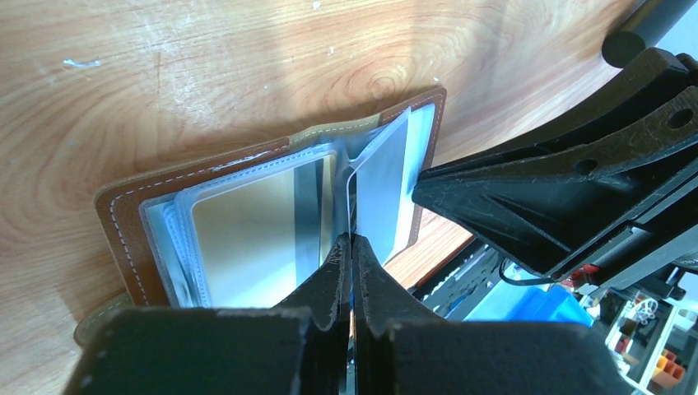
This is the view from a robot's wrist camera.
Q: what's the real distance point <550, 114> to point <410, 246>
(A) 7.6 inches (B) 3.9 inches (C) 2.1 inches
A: (A)
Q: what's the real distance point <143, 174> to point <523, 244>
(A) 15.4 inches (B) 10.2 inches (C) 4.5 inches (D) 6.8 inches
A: (D)
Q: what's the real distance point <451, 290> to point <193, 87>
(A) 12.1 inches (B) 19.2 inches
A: (A)
